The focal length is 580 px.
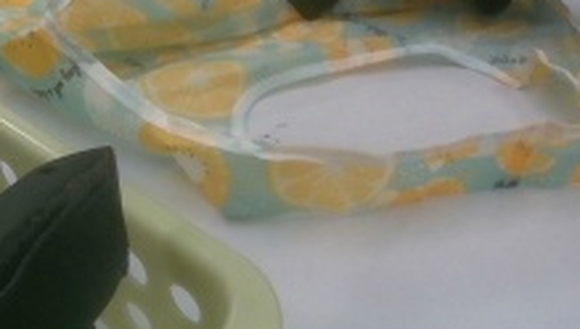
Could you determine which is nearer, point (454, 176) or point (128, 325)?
point (128, 325)

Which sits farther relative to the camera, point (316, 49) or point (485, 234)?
point (316, 49)

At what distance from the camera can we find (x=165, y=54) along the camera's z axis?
0.324 meters

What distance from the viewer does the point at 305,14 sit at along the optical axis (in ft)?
1.191

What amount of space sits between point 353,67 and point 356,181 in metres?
0.114

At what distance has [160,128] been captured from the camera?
0.783ft

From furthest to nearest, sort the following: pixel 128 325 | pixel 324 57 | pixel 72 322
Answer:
1. pixel 324 57
2. pixel 128 325
3. pixel 72 322

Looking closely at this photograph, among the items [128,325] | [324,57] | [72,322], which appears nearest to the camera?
[72,322]

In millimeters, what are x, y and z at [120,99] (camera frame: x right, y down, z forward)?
(-72, -28, 250)

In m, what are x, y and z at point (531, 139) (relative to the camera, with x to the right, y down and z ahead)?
(0.103, -0.011, 0.239)

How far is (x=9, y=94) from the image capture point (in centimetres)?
29.6

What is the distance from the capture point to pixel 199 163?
228mm

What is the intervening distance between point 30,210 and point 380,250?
161 millimetres

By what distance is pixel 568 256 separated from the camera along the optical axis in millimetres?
218

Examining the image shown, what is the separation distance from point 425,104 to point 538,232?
9.6 cm

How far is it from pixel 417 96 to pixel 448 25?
8.6 cm

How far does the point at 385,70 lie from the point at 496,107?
2.58 inches

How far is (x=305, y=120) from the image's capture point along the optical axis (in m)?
0.282

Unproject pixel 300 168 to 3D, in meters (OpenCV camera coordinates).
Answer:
(0.005, 0.001, 0.224)

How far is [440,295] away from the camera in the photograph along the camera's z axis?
0.202 m

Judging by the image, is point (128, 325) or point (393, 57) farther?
point (393, 57)

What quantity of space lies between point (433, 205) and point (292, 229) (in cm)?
6.1

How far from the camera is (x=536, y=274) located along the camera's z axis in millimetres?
211
